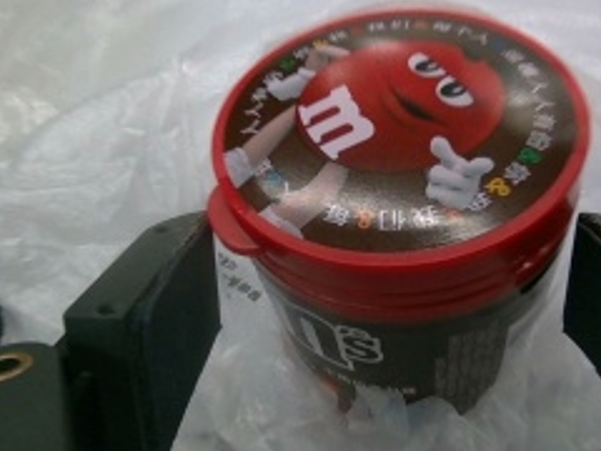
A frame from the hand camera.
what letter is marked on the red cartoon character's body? it has a white letter m on it.
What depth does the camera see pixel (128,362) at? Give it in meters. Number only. 0.065
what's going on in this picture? a tub of m&m's with a red-rimmed lid sits between dark gripper jaws, with crinkly whitish plastic around it.
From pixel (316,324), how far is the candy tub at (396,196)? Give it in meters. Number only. 0.023
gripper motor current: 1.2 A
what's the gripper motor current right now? it's reading 1.2 A.
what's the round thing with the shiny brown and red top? it's a tub of m&m's candy.
